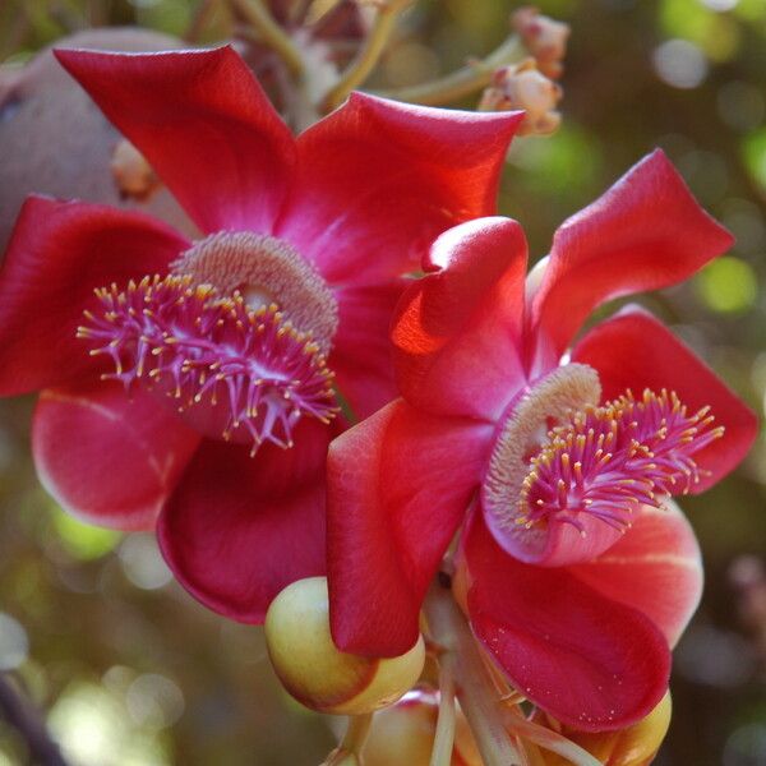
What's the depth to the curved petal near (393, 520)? 34.2 centimeters
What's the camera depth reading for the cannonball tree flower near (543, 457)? 35.2 centimeters
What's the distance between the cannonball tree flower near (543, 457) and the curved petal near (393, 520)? 2.9 centimeters
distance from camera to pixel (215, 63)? 34.9 centimeters
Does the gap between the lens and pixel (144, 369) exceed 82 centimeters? No
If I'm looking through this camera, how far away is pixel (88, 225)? 36.8 centimeters
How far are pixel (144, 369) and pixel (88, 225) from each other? 2.7 centimeters
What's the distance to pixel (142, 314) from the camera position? 36.1 centimeters
